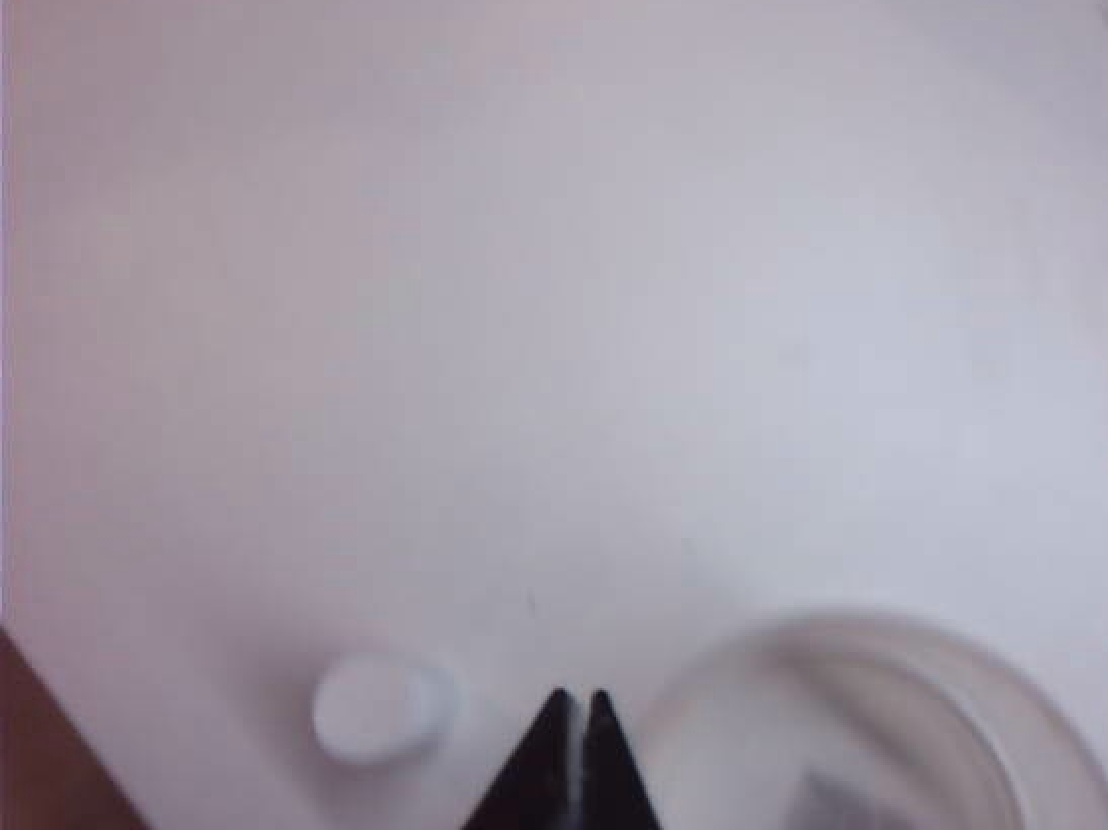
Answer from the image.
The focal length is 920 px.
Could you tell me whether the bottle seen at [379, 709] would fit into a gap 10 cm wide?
yes

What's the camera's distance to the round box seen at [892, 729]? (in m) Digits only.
0.337

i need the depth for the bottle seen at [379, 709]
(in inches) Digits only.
13.6

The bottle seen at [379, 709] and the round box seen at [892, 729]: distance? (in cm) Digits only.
19.0

